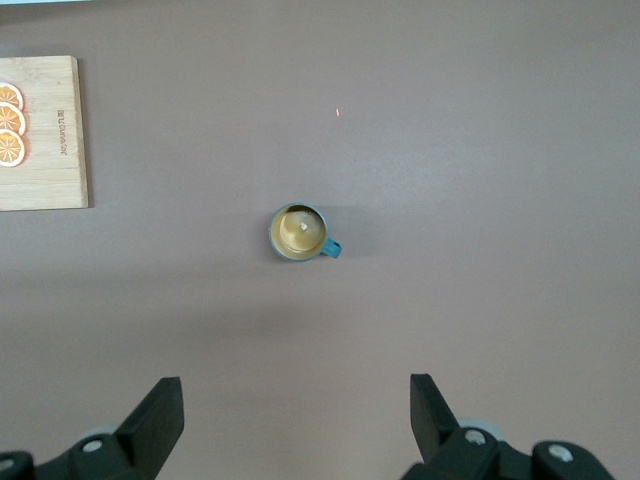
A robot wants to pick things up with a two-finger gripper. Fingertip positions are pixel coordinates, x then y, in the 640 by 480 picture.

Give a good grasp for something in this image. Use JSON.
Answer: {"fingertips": [[303, 227], [312, 266]]}

